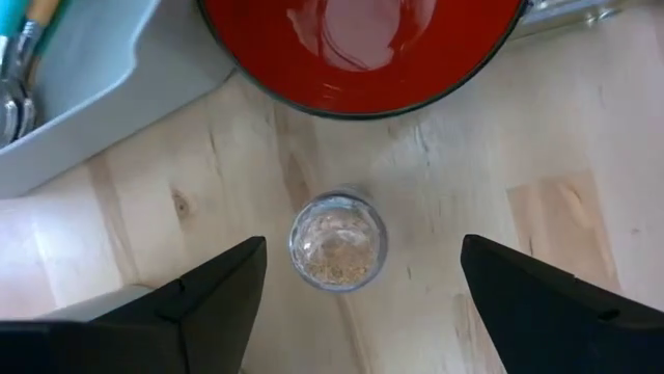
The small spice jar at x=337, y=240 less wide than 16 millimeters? no
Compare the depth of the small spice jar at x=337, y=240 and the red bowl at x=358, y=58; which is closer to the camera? small spice jar
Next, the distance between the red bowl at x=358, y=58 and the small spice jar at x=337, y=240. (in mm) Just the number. 79
